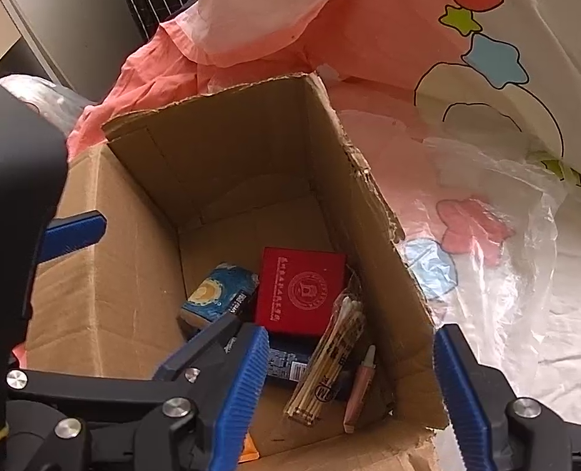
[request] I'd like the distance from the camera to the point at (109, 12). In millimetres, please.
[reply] 705
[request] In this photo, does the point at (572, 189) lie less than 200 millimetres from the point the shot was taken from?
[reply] Nope.
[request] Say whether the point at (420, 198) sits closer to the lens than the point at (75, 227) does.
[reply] Nope.
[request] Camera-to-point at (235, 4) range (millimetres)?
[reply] 317
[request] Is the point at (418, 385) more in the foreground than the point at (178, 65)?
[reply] Yep.
